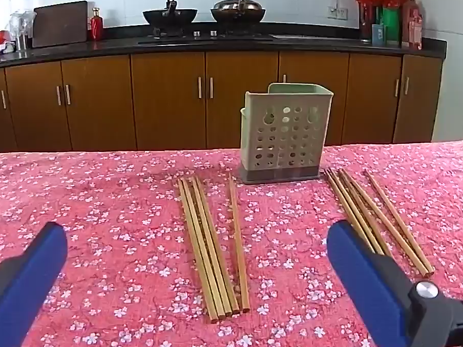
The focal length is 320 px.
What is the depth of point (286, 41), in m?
1.607
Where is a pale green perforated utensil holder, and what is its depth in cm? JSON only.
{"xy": [283, 132], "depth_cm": 45.3}
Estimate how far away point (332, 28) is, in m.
2.039
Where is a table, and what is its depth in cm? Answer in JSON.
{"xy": [98, 214], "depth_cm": 40.4}
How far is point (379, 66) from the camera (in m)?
1.575
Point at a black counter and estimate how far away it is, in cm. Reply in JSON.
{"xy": [252, 42], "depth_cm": 155.6}
